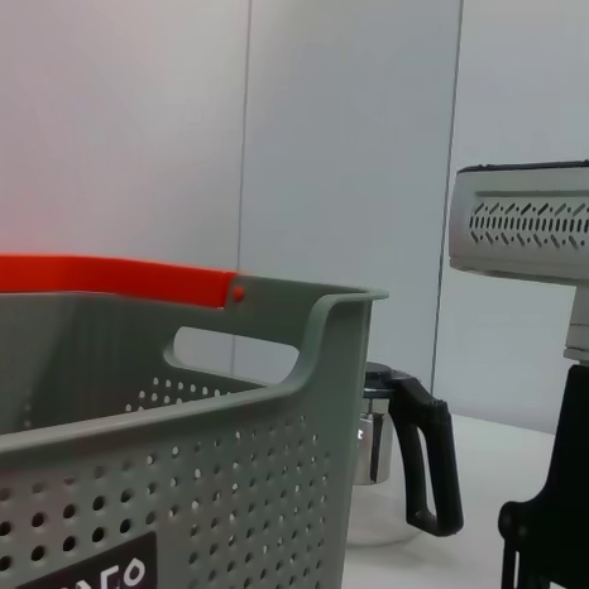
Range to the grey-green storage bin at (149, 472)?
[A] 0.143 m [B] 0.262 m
B
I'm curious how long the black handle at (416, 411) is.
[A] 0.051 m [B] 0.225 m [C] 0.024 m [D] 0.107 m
D
